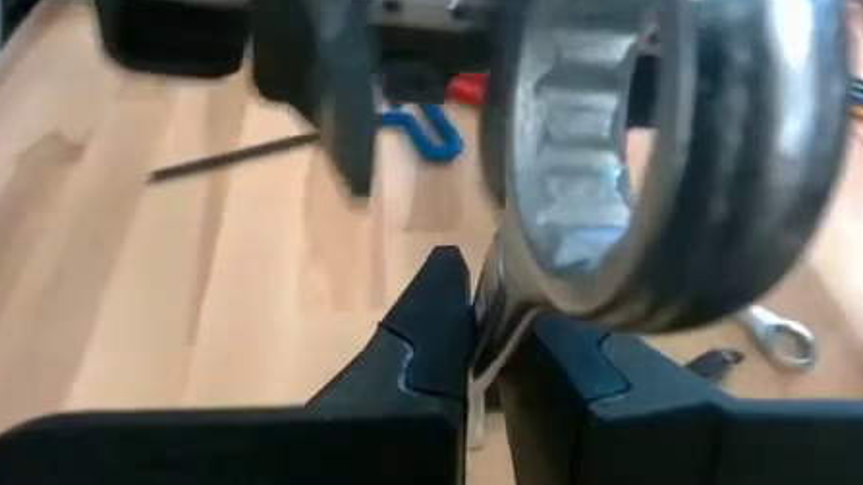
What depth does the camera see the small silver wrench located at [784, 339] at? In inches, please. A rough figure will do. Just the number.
12
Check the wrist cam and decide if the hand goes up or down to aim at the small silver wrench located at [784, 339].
down
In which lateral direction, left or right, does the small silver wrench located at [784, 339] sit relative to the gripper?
right
